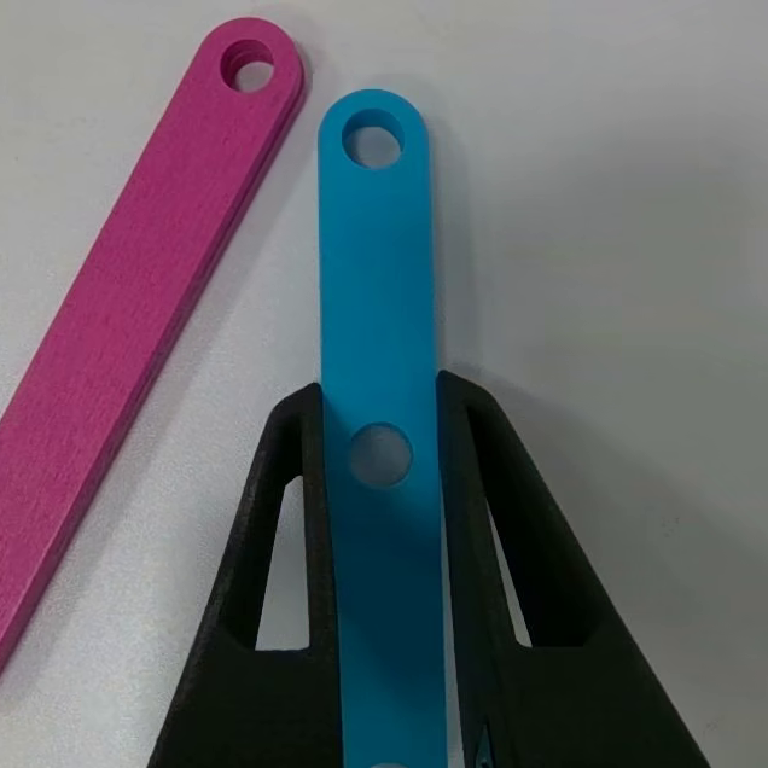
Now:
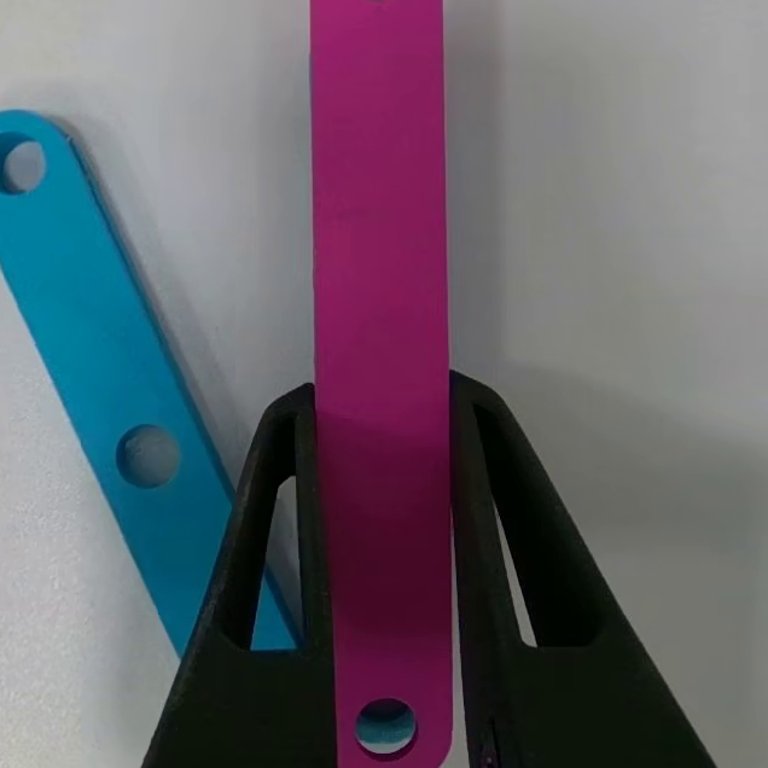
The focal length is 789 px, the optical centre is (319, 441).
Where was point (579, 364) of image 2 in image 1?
out of view
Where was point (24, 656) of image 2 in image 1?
[219, 478]
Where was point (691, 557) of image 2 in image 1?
out of view
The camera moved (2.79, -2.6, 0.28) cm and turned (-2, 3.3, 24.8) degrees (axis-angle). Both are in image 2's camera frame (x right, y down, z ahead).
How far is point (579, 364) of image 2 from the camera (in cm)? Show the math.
Match in image 1: out of view, so can't triangulate
Estimated depth ≈ 12.9 cm
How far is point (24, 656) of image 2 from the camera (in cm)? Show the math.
Match in image 1: (219, 478)
Lens distortion: small
With the camera's turn undone = (219, 478) rotated by (2, -3.3, -24.8) degrees = (193, 500)
Parallax in x = 193 - 24 = 169 px
Pixels from centre = 193 - 319 = -126 px
Depth = (focal length × move right - pixels from centre × move ahead) / parallax = (789 × 2.79 - (-126) × 0.28) / 169 = (2201.31 - (-35.28)) / 169 = 2236.59 / 169 = 13.2 cm
